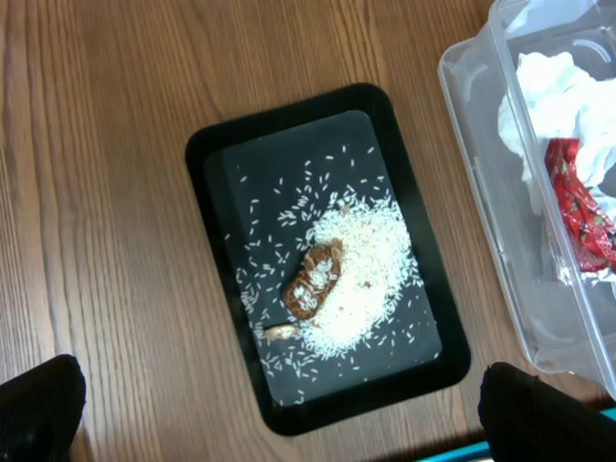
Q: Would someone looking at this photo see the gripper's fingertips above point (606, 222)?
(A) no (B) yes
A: A
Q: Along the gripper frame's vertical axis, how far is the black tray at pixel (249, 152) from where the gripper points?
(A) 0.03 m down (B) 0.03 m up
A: A
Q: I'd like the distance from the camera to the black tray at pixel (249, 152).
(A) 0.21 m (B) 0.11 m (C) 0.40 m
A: C
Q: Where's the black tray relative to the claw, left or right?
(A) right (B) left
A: B
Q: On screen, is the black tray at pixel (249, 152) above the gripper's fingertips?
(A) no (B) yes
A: B
